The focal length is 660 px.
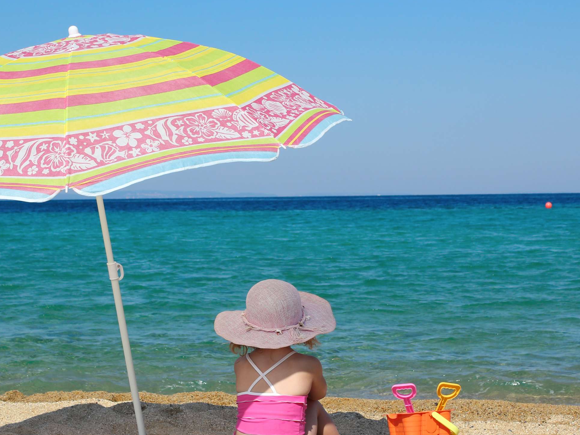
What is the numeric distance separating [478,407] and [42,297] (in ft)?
22.9

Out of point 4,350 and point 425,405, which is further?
point 4,350

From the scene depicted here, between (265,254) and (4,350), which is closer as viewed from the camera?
(4,350)

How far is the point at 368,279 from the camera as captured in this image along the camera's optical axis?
11.4 m

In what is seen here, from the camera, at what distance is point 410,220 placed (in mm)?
33051

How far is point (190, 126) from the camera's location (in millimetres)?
2683

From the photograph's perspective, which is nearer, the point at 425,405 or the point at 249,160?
the point at 249,160

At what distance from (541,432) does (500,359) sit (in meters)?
2.11

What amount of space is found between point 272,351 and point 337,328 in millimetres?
4704

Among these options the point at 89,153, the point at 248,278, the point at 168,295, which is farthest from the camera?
the point at 248,278

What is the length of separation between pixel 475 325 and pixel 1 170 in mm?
6265

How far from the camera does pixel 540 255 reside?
15.1 meters

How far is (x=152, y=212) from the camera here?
1874 inches

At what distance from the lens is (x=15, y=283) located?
10.9 meters

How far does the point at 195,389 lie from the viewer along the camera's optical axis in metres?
5.57

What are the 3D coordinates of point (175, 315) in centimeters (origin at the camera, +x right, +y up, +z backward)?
(-147, -124, -834)

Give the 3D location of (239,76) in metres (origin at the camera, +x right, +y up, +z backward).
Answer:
(-0.24, 0.68, -3.20)

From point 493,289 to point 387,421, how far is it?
704 cm

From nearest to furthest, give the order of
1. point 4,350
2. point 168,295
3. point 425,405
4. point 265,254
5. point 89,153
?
1. point 89,153
2. point 425,405
3. point 4,350
4. point 168,295
5. point 265,254

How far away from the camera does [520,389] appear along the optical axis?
553 centimetres

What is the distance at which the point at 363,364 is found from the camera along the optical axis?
626 centimetres

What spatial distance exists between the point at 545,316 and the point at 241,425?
6.00 meters

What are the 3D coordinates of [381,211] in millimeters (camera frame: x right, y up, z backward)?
(6293, 400, -46142)
